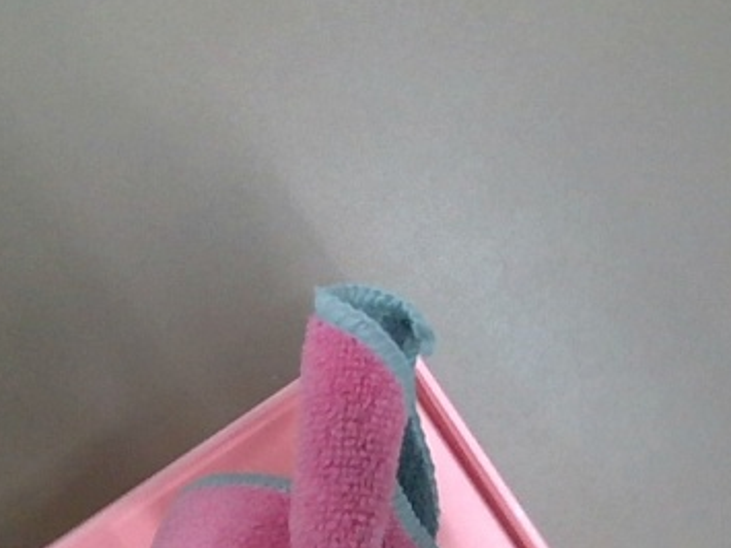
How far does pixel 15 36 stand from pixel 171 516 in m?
0.352

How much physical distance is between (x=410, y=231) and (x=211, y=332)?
0.401 feet

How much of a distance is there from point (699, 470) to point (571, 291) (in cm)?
12.4

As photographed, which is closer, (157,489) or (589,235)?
(157,489)

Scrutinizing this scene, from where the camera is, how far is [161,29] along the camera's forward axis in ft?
1.464

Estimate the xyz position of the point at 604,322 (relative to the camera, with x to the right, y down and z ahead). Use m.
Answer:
(0.131, 0.027, 0.434)

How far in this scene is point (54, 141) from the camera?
445 mm

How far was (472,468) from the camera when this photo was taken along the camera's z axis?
1.389 feet

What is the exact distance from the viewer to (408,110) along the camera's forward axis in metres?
0.442

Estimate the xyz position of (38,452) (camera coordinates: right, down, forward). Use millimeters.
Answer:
(-181, 99, 437)

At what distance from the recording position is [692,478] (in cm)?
43.0

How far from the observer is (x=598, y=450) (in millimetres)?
432

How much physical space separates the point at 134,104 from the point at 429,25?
0.539ft

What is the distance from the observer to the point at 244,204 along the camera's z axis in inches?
17.38

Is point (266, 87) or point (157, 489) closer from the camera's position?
point (157, 489)

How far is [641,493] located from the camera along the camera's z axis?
430 mm

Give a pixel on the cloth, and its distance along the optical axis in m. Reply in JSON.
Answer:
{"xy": [344, 520], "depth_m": 0.137}

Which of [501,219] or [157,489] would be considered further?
[501,219]
